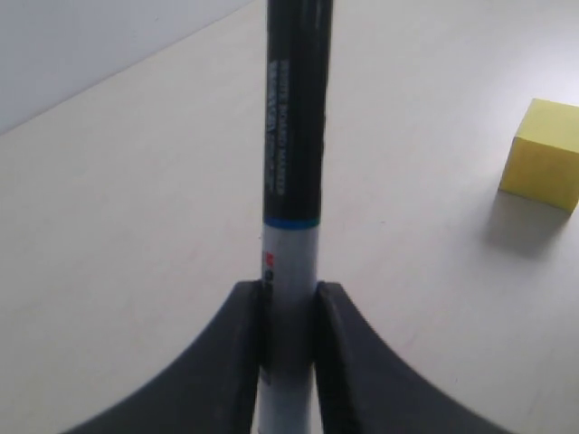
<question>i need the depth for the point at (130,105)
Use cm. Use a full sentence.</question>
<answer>The point at (130,105) sits 56.9 cm from the camera.</answer>
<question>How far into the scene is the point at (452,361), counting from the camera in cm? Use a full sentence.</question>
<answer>The point at (452,361) appears at a camera distance of 29.4 cm.</answer>
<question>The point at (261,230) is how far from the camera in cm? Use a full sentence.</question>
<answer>The distance between the camera and the point at (261,230) comes out to 39.5 cm.</answer>
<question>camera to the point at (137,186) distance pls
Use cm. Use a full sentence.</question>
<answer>The point at (137,186) has a depth from the camera of 45.6 cm.</answer>
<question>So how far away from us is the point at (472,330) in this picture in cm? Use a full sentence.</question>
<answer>The point at (472,330) appears at a camera distance of 30.8 cm.</answer>
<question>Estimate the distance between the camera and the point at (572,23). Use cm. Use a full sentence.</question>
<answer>The camera sees the point at (572,23) at a depth of 58.3 cm.</answer>
